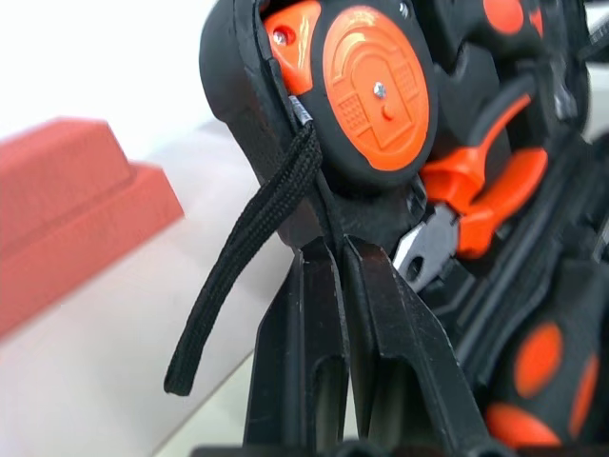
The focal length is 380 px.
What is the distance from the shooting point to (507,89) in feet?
0.485

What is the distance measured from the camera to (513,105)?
147mm

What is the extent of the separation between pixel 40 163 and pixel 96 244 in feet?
0.223

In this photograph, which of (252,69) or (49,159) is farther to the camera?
(49,159)

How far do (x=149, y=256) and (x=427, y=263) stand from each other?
8.55 inches

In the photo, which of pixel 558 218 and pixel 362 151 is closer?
pixel 362 151

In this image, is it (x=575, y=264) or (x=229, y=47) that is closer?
(x=229, y=47)

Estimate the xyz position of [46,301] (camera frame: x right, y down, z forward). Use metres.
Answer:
(-0.184, 0.050, 0.265)

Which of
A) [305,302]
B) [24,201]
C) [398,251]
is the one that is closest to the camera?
[305,302]

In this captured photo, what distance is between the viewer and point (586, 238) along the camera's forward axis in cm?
14.0

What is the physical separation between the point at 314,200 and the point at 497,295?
7.6cm

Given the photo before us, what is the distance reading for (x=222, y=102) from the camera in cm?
9.3

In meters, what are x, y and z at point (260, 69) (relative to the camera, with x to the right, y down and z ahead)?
(-0.010, -0.036, 0.082)

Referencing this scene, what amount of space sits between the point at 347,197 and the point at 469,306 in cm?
5.7

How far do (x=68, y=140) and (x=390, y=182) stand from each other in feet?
0.824

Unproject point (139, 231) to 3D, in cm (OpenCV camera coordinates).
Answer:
(-13.4, 0.1, 30.6)

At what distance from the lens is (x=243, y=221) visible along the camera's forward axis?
84 millimetres

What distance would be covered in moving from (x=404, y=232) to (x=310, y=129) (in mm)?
51

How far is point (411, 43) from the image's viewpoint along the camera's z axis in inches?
4.30

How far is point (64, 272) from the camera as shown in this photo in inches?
10.71

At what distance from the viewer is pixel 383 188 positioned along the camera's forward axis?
0.104 metres

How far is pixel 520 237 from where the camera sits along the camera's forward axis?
0.448 feet

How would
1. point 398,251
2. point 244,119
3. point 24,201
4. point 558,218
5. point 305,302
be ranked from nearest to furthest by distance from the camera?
point 305,302, point 244,119, point 398,251, point 558,218, point 24,201
